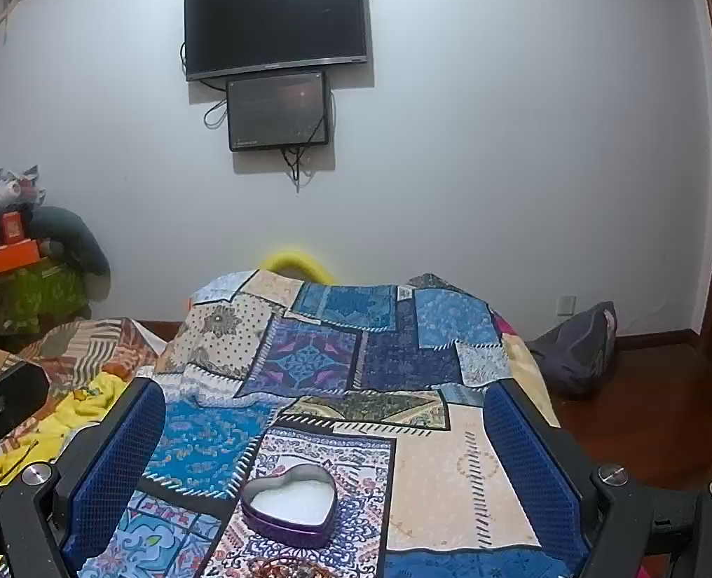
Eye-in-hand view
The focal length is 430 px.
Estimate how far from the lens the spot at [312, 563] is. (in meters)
0.34 metres
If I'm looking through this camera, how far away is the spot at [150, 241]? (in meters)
1.78 metres
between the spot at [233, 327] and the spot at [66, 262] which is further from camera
the spot at [66, 262]
